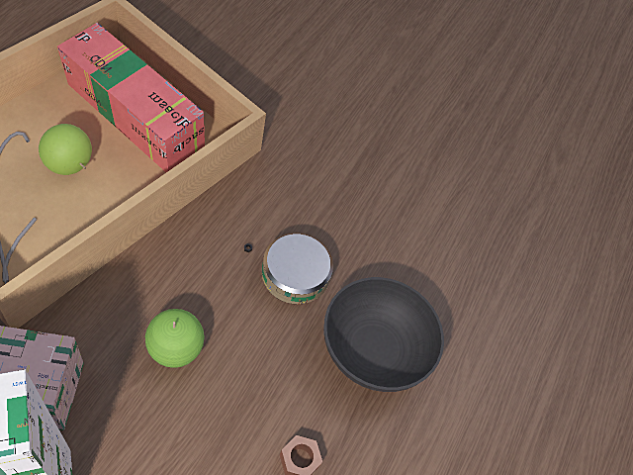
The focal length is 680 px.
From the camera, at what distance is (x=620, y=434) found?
0.80 metres

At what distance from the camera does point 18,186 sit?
0.84 meters

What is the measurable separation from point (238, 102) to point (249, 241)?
185 mm

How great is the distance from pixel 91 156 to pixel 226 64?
10.20 inches

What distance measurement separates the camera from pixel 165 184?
2.605 ft

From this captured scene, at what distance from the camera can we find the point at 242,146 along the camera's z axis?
88.8cm

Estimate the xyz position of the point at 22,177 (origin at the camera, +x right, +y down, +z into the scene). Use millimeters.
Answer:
(-378, -77, 850)

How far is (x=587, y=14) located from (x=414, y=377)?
0.80 metres

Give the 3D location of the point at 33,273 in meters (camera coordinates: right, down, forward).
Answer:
(-0.302, 0.038, 0.705)

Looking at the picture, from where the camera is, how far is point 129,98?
0.85m

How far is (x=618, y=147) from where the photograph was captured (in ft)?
3.44

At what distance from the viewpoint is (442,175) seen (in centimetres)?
96.6

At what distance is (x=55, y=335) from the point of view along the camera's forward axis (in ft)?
2.21

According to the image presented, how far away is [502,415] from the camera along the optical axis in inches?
31.07

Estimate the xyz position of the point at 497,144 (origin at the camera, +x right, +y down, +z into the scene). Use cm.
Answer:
(26.7, -13.7, 101.4)
